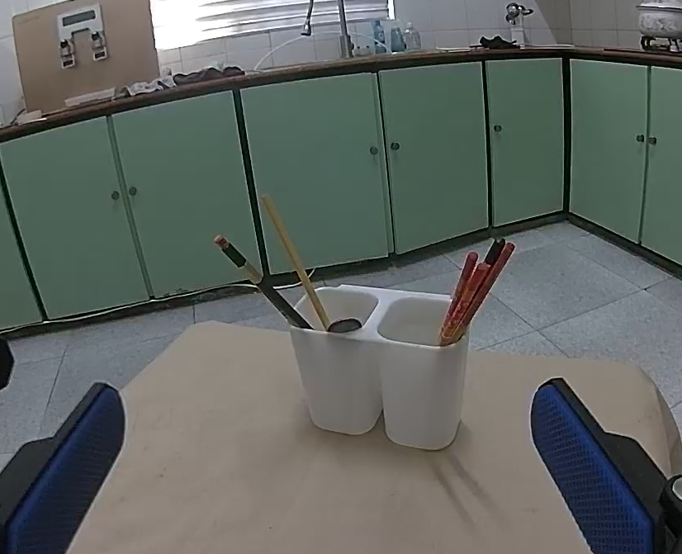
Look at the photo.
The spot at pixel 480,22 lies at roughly seven feet from the camera.
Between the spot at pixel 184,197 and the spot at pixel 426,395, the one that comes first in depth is the spot at pixel 426,395.
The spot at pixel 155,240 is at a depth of six feet.
